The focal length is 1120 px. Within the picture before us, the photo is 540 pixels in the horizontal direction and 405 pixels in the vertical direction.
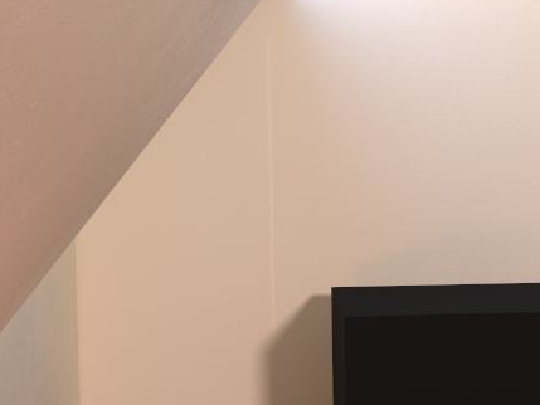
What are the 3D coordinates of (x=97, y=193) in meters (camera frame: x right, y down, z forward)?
(-0.26, -0.01, 1.76)

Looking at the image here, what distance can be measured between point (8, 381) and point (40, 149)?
2.28 m

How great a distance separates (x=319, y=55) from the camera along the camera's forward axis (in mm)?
4322

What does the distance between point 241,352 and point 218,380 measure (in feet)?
0.46

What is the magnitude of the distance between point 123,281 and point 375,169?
106 cm

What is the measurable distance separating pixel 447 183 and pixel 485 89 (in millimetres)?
395

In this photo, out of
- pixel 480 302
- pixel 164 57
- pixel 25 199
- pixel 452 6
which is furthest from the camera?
pixel 452 6

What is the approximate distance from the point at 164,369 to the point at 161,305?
0.25 meters

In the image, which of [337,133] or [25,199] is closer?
[25,199]

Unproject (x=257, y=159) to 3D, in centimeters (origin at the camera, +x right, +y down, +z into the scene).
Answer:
(-5, -17, 433)

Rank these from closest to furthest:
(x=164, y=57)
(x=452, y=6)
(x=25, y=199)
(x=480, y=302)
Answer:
(x=25, y=199) < (x=164, y=57) < (x=480, y=302) < (x=452, y=6)

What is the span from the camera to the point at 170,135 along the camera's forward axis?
4.33 m

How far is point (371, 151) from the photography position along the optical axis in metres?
4.33

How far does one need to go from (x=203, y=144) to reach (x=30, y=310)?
106cm

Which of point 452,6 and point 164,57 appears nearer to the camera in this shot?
point 164,57

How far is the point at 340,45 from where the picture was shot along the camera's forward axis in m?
4.32

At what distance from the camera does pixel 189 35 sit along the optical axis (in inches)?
57.9

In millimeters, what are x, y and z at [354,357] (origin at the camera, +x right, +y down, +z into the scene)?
(246, 455, 3248)

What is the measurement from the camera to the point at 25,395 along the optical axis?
11.4 feet

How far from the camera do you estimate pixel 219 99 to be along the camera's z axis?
14.2 ft

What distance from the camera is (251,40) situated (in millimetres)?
4326

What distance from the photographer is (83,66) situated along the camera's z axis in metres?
1.04

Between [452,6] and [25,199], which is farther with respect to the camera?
[452,6]
